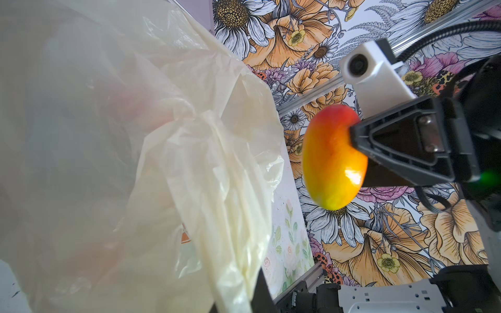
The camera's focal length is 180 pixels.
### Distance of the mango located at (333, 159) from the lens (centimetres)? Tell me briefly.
The mango located at (333, 159) is at a depth of 13.1 centimetres.

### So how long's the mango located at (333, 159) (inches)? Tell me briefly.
The estimated length of the mango located at (333, 159) is 3.2 inches.

